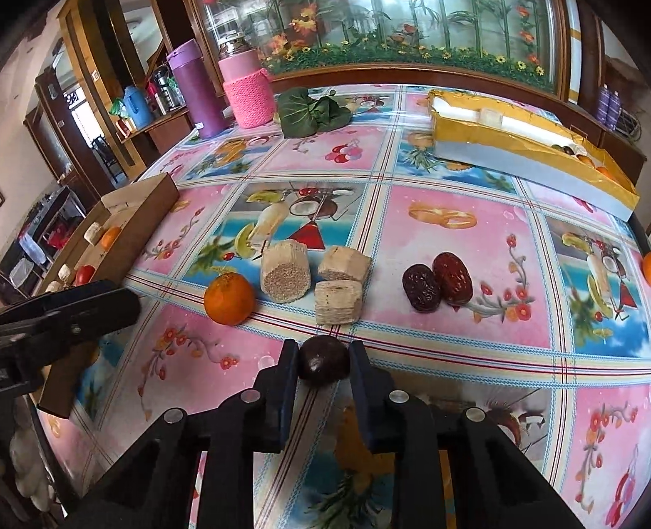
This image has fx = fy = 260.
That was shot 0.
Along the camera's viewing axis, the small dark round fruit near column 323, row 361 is 4.3 inches out.
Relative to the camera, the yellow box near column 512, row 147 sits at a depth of 6.9 inches.
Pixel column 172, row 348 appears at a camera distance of 5.7 inches.
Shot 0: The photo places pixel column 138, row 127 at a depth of 49.5 inches.
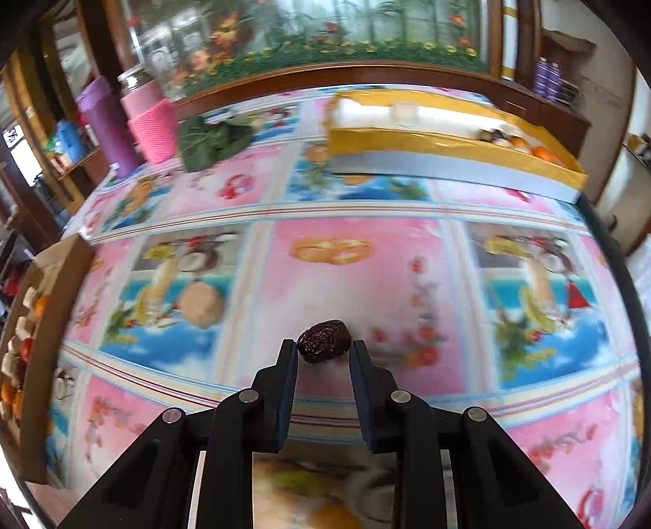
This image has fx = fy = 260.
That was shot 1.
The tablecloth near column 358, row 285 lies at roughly 6.1 inches from the camera.
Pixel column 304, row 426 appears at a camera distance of 4.2 inches.
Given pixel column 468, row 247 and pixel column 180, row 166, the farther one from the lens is pixel column 180, row 166.
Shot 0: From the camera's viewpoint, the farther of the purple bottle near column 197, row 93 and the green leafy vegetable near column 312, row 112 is the purple bottle.
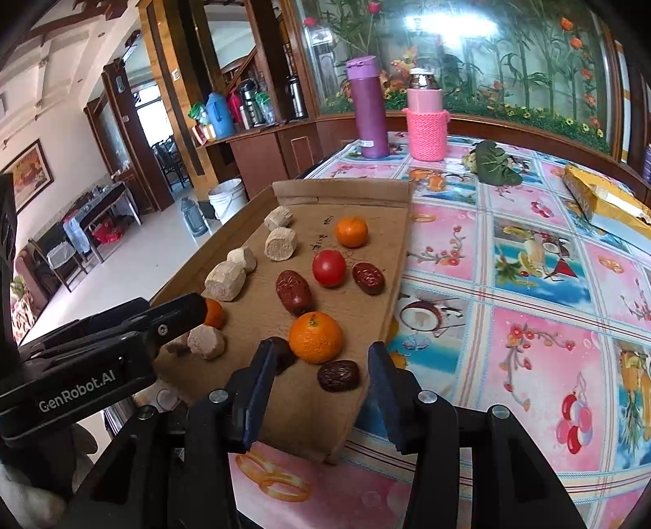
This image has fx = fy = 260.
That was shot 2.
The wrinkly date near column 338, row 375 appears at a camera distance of 5.7 inches.
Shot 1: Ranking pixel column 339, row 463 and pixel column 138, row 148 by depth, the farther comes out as pixel column 138, row 148.
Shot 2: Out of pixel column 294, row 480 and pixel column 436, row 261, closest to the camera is pixel column 294, row 480.
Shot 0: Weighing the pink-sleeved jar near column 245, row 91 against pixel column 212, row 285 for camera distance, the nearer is pixel column 212, row 285.
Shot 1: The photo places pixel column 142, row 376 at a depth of 5.1 inches.
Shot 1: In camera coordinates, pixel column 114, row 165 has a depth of 13.4 inches.
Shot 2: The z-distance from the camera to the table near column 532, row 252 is 8.4 inches.
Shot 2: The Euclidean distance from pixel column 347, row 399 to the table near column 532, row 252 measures 9.7 inches.
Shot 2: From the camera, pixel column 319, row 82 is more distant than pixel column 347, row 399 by 43.4 inches.
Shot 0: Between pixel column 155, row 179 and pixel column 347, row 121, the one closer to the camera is pixel column 155, row 179.
